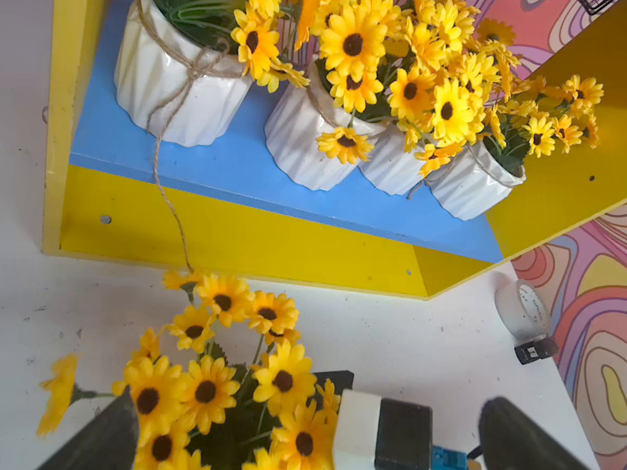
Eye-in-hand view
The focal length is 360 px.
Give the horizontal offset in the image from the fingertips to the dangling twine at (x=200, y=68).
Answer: 6.6 cm to the left, approximately.
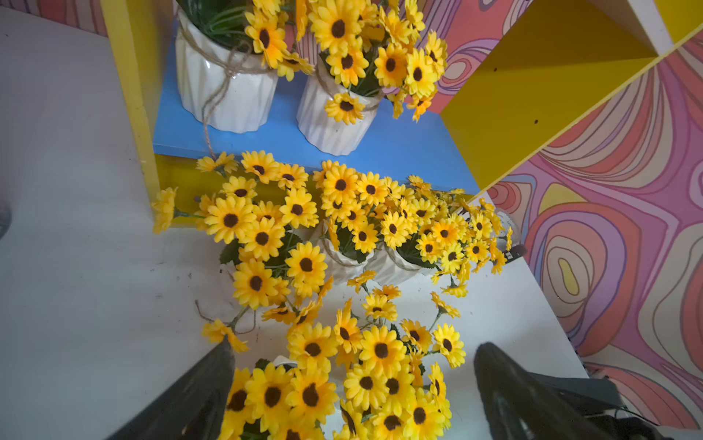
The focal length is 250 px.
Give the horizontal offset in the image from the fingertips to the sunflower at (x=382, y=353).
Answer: 2.4 cm to the right, approximately.
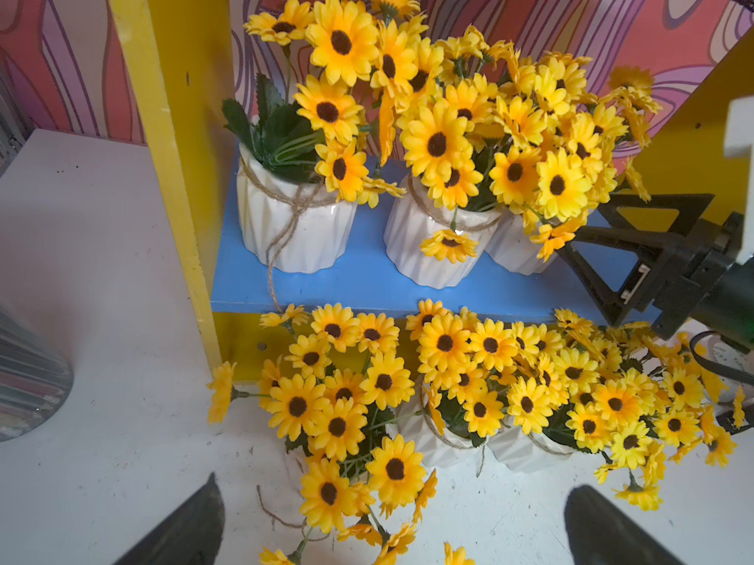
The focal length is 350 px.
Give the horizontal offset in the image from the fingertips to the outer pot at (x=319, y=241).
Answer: 5.5 cm to the left, approximately.
